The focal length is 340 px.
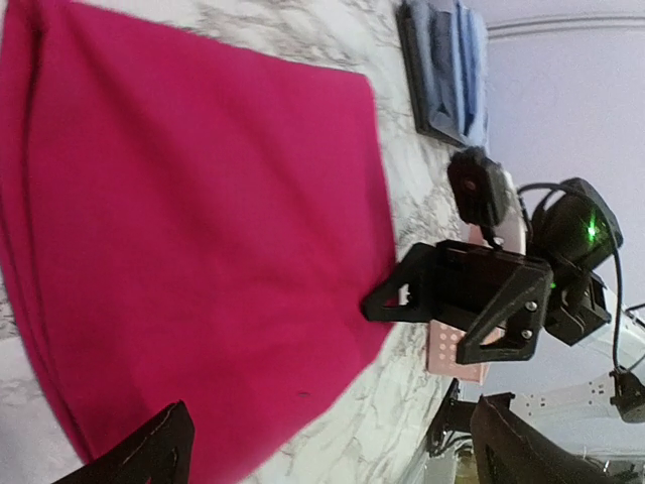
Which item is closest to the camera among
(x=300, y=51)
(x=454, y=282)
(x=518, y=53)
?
(x=300, y=51)

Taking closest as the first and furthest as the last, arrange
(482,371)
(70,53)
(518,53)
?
(70,53)
(482,371)
(518,53)

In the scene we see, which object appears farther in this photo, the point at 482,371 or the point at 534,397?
the point at 534,397

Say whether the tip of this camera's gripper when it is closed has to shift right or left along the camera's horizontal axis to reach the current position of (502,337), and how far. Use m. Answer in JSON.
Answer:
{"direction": "right", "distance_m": 0.119}

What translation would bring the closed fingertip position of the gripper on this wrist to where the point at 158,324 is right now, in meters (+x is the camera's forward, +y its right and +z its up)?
(0.028, -0.068, 0.023)

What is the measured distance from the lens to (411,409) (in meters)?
0.414

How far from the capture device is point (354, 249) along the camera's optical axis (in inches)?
9.08

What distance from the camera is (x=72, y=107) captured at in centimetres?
9.0

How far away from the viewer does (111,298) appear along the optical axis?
10.6 cm

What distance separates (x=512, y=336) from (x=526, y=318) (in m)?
0.016

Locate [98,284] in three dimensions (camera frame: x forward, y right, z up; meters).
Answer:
(0.102, -0.083, -0.013)

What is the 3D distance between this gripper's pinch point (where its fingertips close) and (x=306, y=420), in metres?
0.107

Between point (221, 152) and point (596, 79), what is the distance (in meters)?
0.780

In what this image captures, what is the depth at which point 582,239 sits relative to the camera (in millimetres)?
229

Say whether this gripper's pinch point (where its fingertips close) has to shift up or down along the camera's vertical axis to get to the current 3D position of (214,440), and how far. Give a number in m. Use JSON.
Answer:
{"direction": "down", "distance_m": 0.033}

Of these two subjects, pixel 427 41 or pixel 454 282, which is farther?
pixel 427 41

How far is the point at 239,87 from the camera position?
0.150m

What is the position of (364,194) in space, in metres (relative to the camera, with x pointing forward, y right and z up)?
(0.245, 0.026, 0.040)

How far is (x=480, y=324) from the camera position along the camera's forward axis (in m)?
0.183

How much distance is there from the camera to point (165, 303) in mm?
124

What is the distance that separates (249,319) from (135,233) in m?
0.068

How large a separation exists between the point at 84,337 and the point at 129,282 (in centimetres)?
2.7

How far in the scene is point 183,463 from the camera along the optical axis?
8.4 centimetres

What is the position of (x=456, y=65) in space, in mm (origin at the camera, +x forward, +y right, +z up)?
(394, 172, 249)

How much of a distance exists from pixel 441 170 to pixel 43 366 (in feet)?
1.904

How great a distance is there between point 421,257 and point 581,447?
0.788 metres
